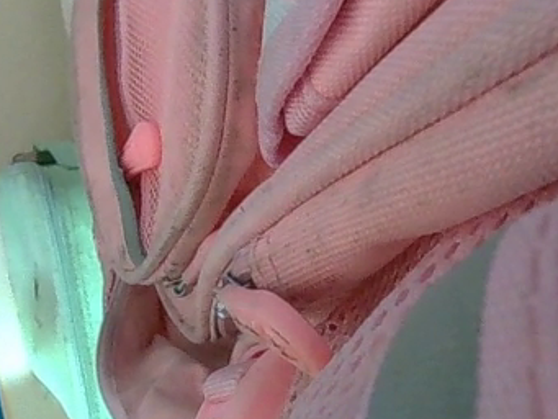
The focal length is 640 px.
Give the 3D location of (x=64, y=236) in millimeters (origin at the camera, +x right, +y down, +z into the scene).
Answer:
(-150, 19, 454)

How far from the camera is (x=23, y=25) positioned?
2.234 feet

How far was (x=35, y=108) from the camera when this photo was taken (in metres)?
0.68

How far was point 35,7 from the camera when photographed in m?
0.69

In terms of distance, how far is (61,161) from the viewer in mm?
506

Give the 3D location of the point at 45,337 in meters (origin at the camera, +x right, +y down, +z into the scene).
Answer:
(-0.193, 0.106, 0.530)

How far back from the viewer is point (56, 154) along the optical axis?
0.53m

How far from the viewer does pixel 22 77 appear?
67.8 cm

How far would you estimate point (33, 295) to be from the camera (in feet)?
1.87

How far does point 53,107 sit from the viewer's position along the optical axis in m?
0.69

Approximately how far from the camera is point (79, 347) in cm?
45.4
